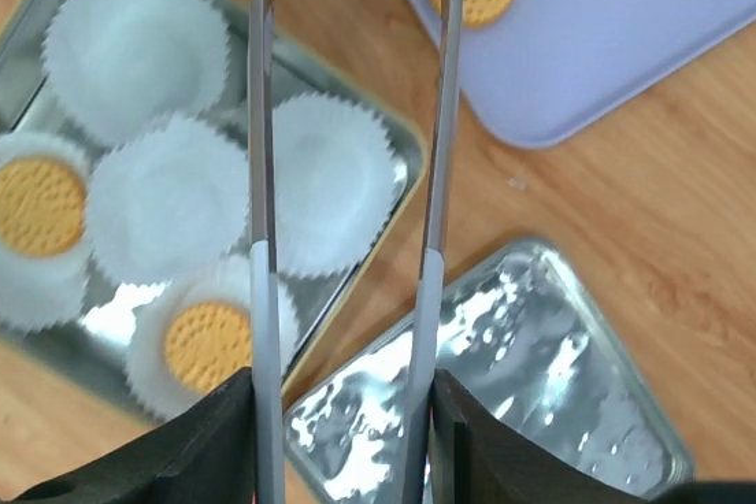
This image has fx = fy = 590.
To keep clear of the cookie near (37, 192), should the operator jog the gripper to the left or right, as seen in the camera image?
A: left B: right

B

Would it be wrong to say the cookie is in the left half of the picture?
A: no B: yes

A

